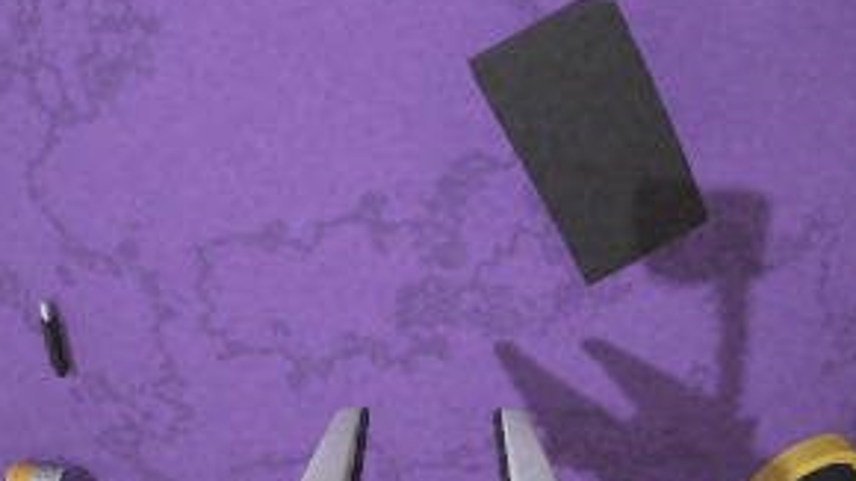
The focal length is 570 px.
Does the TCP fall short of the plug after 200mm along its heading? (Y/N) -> N
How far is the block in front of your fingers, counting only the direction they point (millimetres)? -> 59mm
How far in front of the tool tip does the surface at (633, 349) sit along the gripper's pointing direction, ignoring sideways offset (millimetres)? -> 99mm
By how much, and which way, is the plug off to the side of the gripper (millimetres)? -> 202mm to the left
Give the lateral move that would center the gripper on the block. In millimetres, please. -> 49mm to the right
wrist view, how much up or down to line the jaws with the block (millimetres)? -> 57mm up
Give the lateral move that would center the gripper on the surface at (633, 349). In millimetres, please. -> 95mm to the right
